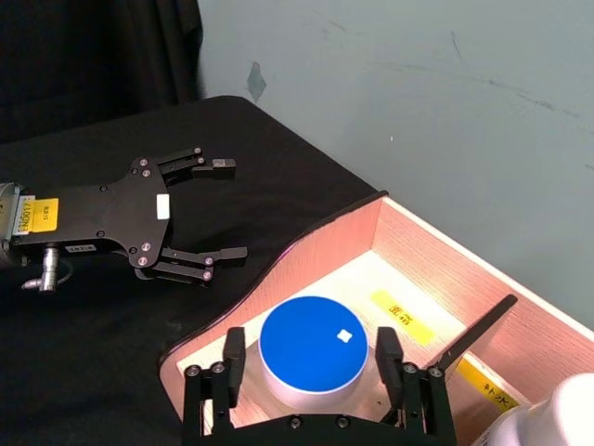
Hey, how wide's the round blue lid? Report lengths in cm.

approx. 4.5 centimeters

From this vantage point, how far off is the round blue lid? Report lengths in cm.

approx. 15.6 centimeters

